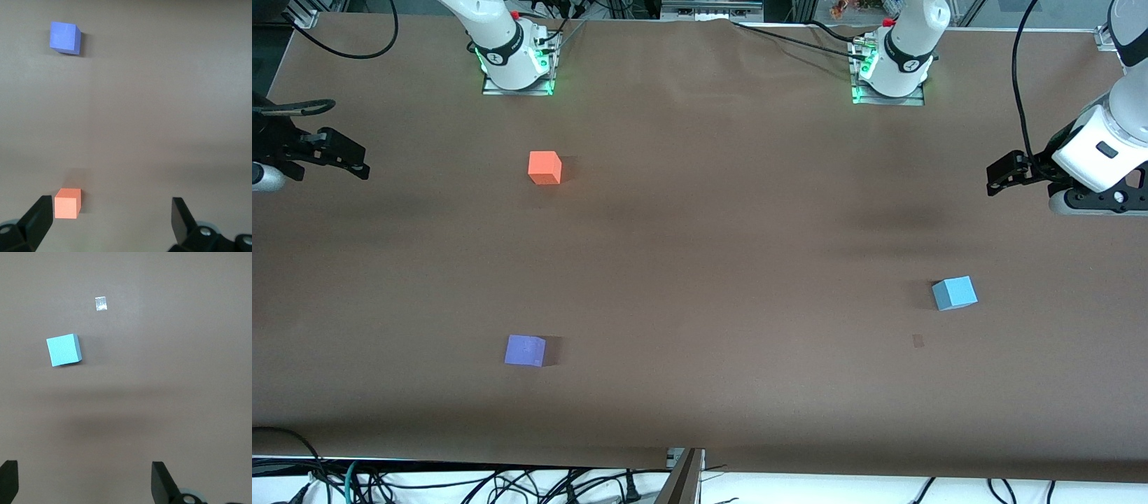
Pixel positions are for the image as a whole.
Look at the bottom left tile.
Could you tell me the side and height adjustment to line the gripper up with the small tape scrap at pixel (100, 303)? Answer: right by 1.1 cm / up by 20.4 cm
how much further forward from fingertips to the small tape scrap at pixel (100, 303) Answer: 36.8 cm
